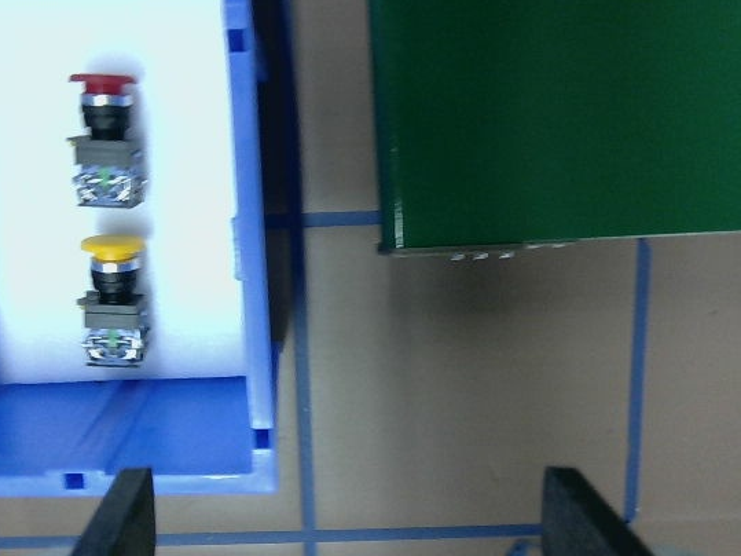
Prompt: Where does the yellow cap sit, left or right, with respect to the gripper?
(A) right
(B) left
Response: (B)

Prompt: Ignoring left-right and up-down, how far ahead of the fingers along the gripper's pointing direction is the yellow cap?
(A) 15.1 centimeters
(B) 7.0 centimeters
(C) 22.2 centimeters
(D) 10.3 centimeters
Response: (C)

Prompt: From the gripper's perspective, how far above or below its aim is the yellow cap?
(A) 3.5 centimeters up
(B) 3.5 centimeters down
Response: (A)

